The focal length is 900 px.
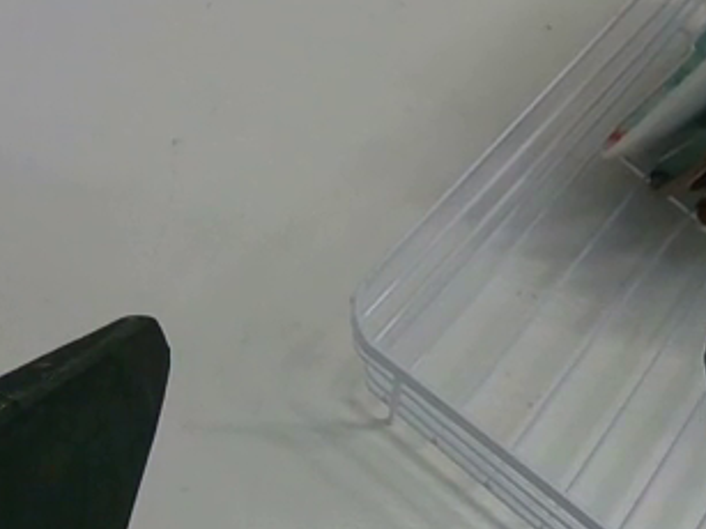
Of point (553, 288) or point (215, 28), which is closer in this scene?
point (553, 288)

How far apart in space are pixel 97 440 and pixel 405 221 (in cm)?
33.4

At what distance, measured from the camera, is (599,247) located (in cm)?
46.0

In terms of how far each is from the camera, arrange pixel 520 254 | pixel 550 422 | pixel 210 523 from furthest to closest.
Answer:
pixel 520 254 > pixel 550 422 > pixel 210 523

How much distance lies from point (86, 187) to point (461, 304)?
0.19m

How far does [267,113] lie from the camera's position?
47.1 centimetres

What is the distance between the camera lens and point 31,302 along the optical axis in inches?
16.42

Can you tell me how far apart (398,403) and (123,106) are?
20.4cm

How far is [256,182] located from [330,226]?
0.04 m

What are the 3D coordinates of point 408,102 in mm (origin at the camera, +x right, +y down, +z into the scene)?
(31, -88, 483)

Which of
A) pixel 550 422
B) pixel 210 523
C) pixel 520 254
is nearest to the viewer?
pixel 210 523

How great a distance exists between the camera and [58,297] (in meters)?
0.42

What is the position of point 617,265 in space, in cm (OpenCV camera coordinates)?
(13.8, 0.1, 45.7)

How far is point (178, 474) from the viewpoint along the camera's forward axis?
0.39 m

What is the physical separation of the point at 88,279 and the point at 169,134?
3.31 inches

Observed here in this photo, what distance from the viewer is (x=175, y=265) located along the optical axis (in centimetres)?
43.1

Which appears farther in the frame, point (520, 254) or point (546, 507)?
point (520, 254)

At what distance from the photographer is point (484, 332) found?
0.43m

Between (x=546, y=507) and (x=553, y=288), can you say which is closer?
(x=546, y=507)

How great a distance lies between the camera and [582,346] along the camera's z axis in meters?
0.44

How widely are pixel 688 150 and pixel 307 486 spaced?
0.744ft

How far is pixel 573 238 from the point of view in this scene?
0.46 metres

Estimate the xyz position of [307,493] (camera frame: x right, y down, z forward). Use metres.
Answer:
(-0.019, 0.098, 0.395)
